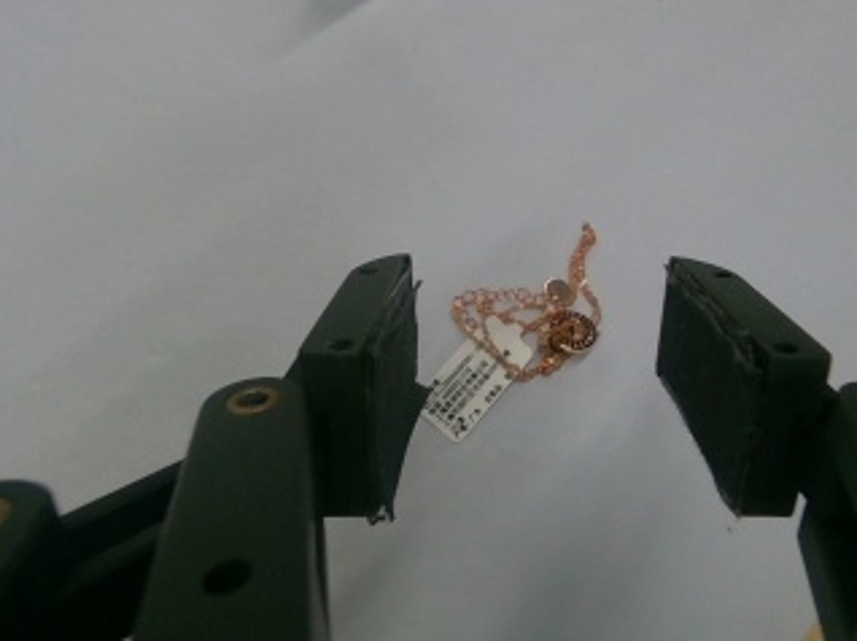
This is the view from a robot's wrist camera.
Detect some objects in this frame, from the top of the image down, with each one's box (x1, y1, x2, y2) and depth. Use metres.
1. rose gold chain bracelet: [450, 224, 601, 382]; 0.153 m
2. white paper tag: [423, 315, 534, 442]; 0.145 m

